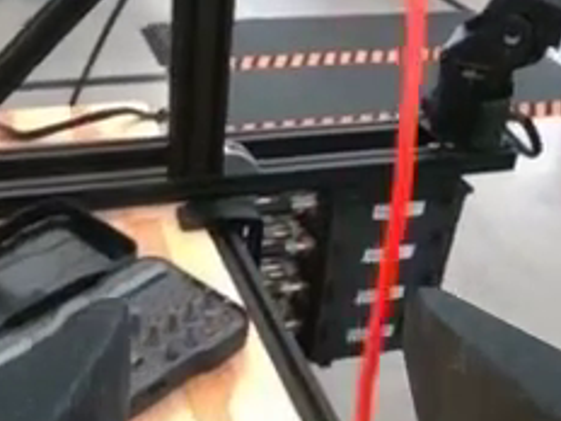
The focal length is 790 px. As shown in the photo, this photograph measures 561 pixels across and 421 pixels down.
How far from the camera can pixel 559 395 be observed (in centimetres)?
7.8

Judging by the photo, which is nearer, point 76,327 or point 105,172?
point 76,327

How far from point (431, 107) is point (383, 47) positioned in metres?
2.383

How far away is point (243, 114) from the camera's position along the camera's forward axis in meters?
2.391

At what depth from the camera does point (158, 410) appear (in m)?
0.418

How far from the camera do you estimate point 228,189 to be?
1.955ft

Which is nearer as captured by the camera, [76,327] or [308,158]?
[76,327]

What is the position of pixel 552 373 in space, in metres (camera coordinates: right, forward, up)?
(0.027, 0.084, -0.017)

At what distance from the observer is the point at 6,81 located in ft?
1.652

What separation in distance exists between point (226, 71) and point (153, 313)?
18.5cm

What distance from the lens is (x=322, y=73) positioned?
107.73 inches

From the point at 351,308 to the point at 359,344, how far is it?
0.043 metres

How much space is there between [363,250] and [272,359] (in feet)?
0.734

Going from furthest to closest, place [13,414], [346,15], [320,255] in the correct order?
[346,15]
[320,255]
[13,414]

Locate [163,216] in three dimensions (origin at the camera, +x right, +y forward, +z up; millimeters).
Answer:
(-89, 577, -4)

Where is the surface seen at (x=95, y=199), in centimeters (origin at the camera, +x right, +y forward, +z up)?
(-13.9, 57.2, 0.8)

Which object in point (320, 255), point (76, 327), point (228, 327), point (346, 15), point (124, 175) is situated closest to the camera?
point (76, 327)

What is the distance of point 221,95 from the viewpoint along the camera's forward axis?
55.7 centimetres

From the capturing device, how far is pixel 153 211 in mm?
582

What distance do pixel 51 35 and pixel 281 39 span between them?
254.0 cm

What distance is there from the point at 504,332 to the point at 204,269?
446mm

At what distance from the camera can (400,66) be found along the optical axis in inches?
112.10

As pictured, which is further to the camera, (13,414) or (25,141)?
(25,141)
